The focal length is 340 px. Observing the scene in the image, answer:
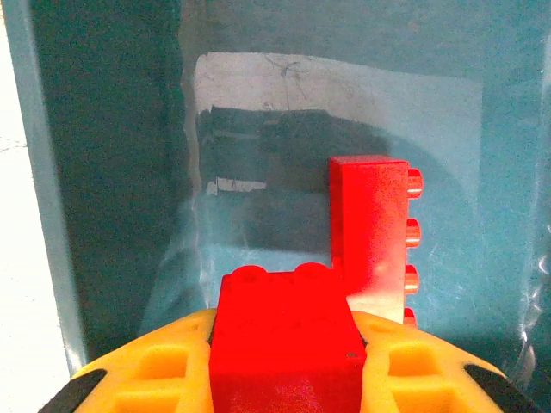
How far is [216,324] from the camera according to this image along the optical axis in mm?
73

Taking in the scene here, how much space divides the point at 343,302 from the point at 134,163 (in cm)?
6.8

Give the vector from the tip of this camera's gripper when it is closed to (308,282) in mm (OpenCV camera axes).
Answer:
(6, -14, -5)

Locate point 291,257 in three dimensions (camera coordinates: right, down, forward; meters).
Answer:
(0.005, 0.020, 0.135)

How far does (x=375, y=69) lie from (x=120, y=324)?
0.377 feet

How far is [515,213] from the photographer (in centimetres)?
12.6

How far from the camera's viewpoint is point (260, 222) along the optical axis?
133 millimetres

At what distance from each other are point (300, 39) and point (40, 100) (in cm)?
8.6

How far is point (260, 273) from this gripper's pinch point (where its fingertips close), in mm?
17

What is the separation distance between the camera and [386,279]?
4.00 inches

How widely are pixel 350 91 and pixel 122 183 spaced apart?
3.28 inches

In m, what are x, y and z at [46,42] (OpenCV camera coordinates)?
(-0.045, -0.032, 0.064)

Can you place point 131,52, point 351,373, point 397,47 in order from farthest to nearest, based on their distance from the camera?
point 397,47 > point 131,52 > point 351,373

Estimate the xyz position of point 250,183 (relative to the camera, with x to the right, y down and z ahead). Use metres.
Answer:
(-0.011, -0.009, 0.129)

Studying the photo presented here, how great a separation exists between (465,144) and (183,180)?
105 millimetres

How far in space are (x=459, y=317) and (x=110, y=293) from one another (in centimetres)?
12.9

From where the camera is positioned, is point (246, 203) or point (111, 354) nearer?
point (111, 354)

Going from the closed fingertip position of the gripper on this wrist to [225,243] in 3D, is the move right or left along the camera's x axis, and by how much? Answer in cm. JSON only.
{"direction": "left", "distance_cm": 2.3}

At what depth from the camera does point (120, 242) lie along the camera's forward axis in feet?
0.28

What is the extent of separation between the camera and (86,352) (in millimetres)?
76

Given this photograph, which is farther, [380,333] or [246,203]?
[246,203]

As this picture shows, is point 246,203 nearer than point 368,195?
No

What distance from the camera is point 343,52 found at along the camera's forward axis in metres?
0.12

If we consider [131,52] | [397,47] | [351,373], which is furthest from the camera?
[397,47]

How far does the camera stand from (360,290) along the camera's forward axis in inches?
4.04

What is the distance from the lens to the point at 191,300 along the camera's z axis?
0.430 ft

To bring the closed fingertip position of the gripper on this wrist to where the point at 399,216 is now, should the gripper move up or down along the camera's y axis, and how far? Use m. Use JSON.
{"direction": "up", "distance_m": 0.032}
